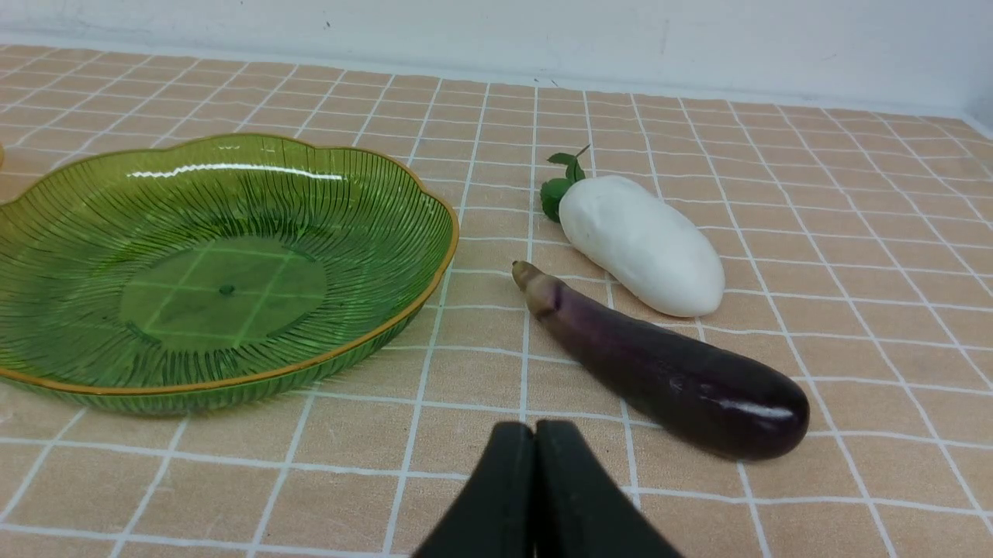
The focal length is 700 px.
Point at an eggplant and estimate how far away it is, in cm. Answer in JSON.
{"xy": [718, 397], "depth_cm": 29.3}
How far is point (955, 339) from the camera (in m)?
0.40
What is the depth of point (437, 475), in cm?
29.9
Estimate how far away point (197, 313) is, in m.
0.38
